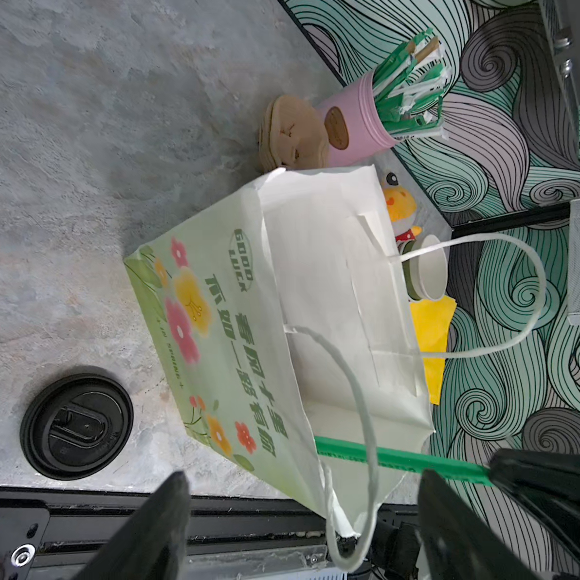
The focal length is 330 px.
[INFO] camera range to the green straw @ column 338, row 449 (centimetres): 20.4
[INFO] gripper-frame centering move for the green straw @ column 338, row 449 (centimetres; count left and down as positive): [-2.3, 8.4]
